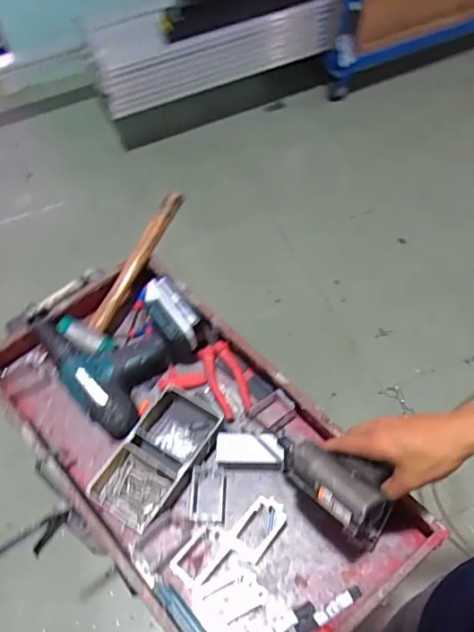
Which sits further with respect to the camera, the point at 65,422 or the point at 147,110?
the point at 147,110

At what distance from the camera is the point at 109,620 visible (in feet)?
3.676

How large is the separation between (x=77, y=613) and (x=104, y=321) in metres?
0.799

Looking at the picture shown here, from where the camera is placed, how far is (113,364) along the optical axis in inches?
30.42

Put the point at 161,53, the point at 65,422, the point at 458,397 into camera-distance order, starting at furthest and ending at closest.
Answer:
the point at 161,53 → the point at 458,397 → the point at 65,422

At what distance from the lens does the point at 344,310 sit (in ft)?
5.739

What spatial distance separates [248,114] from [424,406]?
146.6cm

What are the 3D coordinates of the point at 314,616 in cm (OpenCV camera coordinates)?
(10.1, 38.8, 59.8)

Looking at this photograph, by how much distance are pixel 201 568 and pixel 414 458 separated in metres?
0.331

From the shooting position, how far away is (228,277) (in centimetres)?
173.4

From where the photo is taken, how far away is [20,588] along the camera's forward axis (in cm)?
118.0

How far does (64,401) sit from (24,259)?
1.090 meters

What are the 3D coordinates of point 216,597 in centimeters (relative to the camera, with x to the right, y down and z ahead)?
(-2.6, 37.4, 61.3)

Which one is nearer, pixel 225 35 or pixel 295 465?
pixel 295 465

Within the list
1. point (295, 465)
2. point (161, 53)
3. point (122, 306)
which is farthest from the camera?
point (161, 53)

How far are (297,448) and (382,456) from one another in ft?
0.318

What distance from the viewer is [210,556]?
2.123ft

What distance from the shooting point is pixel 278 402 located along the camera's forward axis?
779 mm

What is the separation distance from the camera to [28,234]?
175.7 cm

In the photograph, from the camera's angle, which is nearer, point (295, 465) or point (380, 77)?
point (295, 465)

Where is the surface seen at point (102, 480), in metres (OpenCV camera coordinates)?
(-0.191, 0.235, 0.677)

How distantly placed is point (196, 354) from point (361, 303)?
1.042 metres

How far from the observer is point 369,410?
148.4 centimetres
